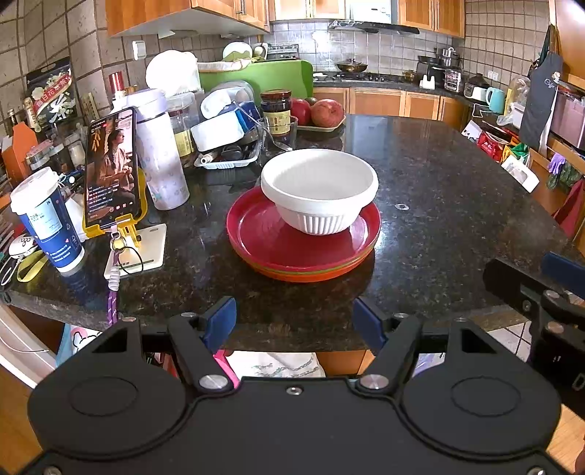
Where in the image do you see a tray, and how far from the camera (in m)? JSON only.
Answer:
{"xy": [320, 129], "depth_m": 0.641}

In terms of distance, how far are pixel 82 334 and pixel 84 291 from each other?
277 millimetres

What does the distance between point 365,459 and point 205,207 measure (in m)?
0.413

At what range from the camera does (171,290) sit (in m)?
0.281

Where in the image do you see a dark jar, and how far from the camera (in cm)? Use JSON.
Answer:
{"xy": [276, 106], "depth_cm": 50.5}

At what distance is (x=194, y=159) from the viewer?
1.672ft

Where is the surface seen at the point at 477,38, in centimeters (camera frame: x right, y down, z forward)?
(190.5, -209.5, 176.9)

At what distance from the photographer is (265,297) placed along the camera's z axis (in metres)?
0.271

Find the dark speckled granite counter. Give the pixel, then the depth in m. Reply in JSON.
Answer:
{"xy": [439, 190], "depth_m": 0.422}

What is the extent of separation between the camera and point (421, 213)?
36.9 centimetres

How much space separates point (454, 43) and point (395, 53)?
2.675ft

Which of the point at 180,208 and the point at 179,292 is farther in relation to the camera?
the point at 180,208

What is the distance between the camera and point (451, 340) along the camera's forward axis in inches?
2.93

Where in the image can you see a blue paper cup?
[48,219]

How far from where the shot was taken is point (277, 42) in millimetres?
2513

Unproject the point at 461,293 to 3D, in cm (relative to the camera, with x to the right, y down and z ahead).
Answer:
(18.2, 6.0, 25.5)

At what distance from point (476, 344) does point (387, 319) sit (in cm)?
3.7

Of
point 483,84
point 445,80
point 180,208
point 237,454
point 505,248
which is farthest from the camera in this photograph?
point 445,80

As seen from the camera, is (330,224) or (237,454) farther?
(330,224)

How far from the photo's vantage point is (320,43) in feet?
8.234

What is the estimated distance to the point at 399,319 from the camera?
95 millimetres

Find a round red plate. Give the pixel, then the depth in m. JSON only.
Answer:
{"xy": [297, 251], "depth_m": 0.312}

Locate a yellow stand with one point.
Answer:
(127, 228)
